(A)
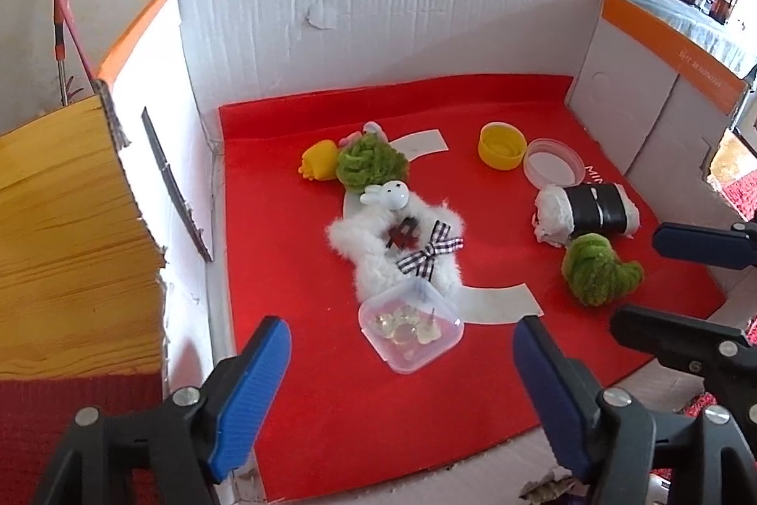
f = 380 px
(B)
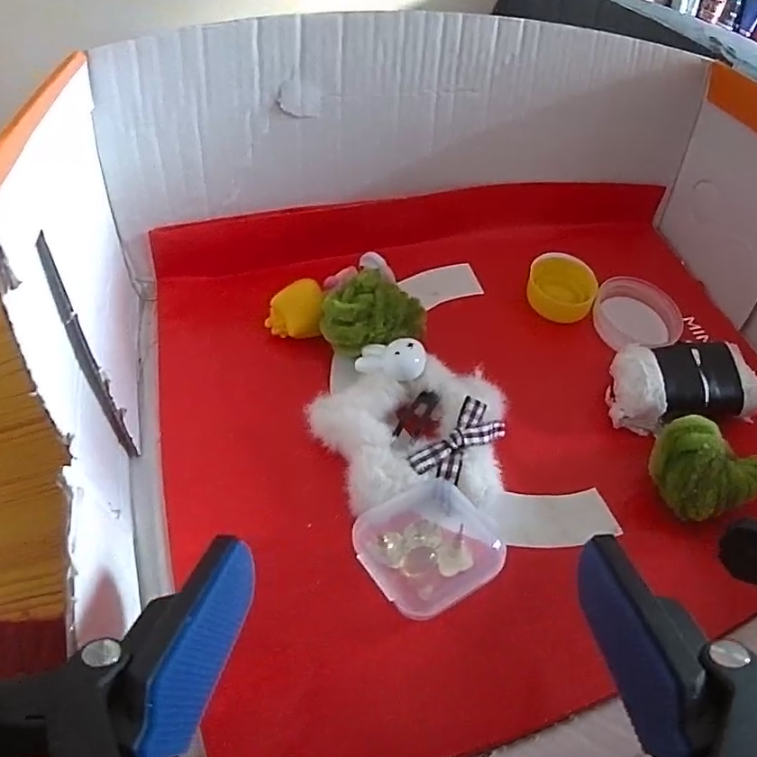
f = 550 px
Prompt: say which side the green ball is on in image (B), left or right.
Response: Right.

